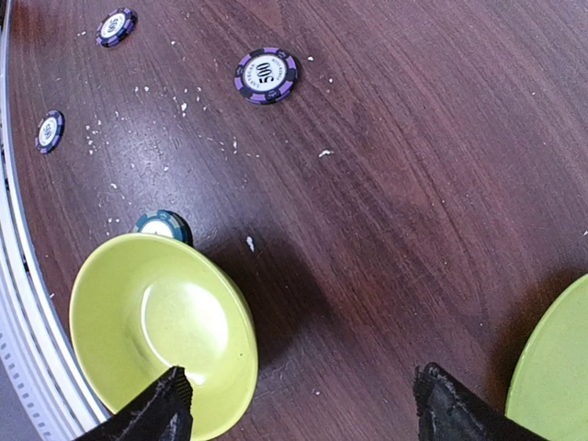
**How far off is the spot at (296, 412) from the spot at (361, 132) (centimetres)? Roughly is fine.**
Roughly 18 centimetres in a straight line.

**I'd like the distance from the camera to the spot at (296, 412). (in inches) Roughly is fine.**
Approximately 7 inches.

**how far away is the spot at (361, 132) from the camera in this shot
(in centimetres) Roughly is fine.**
Depth: 18 centimetres.

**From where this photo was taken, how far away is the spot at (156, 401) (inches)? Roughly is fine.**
Approximately 3 inches.

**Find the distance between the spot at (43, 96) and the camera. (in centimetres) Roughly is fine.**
Estimated at 22 centimetres.

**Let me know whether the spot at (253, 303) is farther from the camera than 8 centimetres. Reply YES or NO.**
YES

